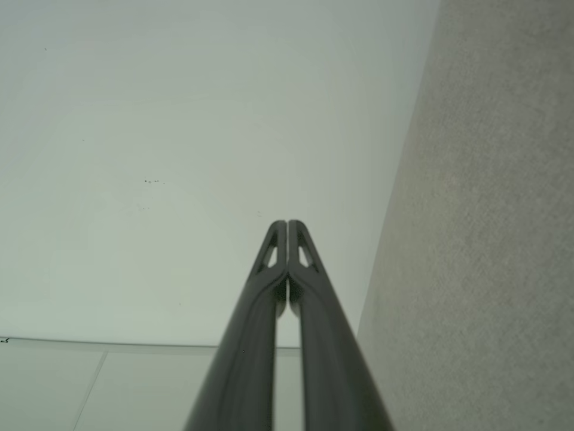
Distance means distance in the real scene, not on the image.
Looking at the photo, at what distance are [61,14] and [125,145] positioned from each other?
256 mm

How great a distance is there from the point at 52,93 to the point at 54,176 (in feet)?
0.717

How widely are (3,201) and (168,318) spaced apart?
604 millimetres

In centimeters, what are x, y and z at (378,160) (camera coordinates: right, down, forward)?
(19.9, -12.2, 63.7)

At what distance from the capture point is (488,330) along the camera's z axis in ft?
0.694

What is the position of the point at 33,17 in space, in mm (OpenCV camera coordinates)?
(-465, -362, 497)

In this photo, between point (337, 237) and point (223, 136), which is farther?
point (337, 237)

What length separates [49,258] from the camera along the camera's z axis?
88.0cm

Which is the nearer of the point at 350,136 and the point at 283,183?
the point at 350,136

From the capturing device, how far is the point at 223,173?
67.6cm

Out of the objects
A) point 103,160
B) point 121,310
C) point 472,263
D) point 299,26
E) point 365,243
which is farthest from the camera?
point 121,310

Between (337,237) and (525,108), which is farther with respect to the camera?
(337,237)

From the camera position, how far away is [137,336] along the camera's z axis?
3.684 feet

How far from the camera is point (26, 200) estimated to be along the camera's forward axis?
0.750m

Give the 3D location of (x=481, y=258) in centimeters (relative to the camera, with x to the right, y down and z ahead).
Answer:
(14.8, 3.2, 22.1)

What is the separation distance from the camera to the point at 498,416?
0.201 metres

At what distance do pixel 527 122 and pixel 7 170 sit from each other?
99.7cm

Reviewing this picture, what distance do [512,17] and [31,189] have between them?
98.0 cm

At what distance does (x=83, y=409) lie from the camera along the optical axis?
84.9cm

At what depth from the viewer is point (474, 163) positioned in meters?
0.229

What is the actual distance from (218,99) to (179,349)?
0.955 m

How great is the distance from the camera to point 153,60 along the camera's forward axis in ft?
1.757

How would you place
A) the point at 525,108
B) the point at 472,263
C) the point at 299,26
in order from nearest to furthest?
the point at 525,108 → the point at 472,263 → the point at 299,26
